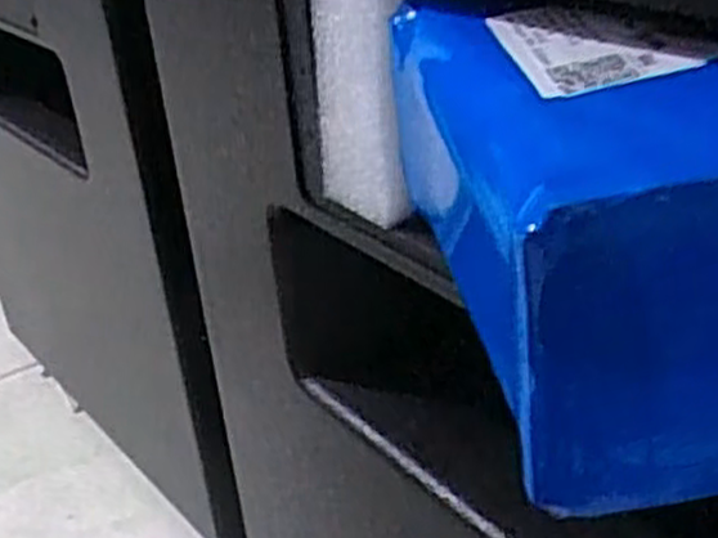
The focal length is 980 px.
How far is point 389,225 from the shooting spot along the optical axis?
1.035 feet

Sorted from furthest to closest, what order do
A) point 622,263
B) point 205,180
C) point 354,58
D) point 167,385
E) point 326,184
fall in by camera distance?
1. point 167,385
2. point 205,180
3. point 326,184
4. point 354,58
5. point 622,263

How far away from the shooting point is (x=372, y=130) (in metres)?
0.302

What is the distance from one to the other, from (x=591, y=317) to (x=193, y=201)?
0.302 meters

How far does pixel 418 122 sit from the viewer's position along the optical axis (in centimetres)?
28.1

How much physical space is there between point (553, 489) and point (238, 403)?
30.1cm

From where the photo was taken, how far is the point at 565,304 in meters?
0.172

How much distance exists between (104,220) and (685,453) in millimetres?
499

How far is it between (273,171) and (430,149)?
9.8cm

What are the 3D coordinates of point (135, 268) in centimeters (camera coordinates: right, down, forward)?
(-13.9, 0.0, 61.1)

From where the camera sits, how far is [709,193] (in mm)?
162

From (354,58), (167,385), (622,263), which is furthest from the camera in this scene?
(167,385)

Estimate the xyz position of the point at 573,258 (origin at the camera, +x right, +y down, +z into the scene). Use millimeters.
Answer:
(36, -2, 166)

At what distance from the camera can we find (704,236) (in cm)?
16.8

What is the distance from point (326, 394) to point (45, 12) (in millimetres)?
322

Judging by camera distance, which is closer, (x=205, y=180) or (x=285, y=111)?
(x=285, y=111)

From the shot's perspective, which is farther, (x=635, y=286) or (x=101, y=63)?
(x=101, y=63)

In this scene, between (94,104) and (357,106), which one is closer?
(357,106)

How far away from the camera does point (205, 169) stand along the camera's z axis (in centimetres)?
42.7

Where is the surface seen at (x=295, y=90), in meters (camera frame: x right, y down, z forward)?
(-0.022, -0.060, 0.335)

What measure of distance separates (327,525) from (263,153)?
0.577 feet

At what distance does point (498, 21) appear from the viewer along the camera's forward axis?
0.824 ft

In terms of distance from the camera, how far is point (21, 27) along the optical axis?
0.627 m
